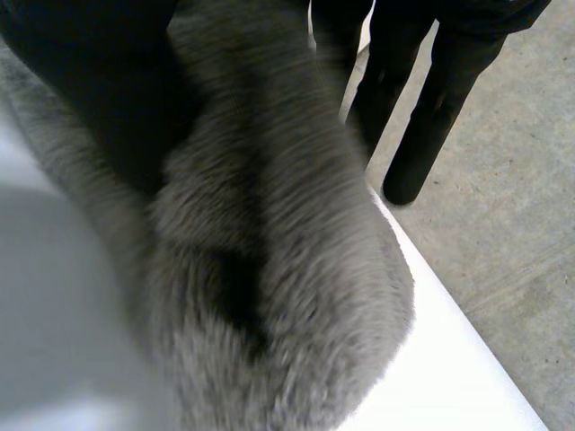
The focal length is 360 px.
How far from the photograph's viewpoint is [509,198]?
0.576 metres

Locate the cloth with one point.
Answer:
(270,270)

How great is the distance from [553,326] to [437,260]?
18.5cm

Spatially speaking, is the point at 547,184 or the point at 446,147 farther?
the point at 446,147

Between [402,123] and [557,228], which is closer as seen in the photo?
[557,228]

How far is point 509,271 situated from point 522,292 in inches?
1.36

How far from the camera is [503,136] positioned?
1.974 ft

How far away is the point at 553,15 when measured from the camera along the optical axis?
0.597 m

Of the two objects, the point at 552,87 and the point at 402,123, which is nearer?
the point at 552,87

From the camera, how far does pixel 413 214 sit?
0.664 m

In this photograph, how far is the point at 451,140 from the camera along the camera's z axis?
65.1cm

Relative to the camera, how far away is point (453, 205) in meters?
0.627

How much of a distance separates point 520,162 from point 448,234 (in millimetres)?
163

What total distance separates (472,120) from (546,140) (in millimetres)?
122

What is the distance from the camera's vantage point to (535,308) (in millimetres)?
525

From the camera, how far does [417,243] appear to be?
64.7cm

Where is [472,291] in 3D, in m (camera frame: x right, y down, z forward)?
(0.309, 0.130, 0.580)

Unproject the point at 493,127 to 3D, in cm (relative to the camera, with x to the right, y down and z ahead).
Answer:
(36.6, -14.8, 61.4)
